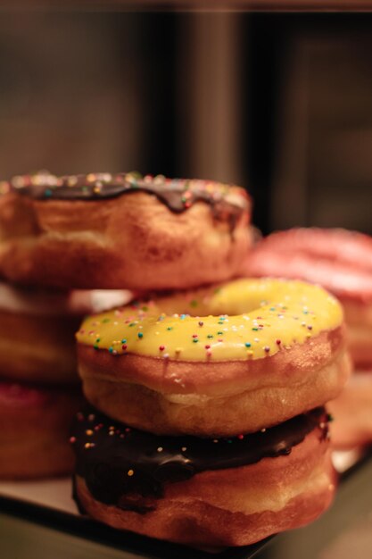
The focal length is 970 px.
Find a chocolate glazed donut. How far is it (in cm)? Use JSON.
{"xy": [202, 479], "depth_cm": 31.4}
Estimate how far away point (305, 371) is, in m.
0.32
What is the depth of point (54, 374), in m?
0.38
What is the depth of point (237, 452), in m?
0.32
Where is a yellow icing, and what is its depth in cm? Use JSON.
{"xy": [216, 322], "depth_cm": 32.5}
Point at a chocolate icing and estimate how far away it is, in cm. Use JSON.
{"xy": [169, 458], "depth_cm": 31.5}
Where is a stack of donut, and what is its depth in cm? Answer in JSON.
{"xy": [210, 411], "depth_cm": 31.3}
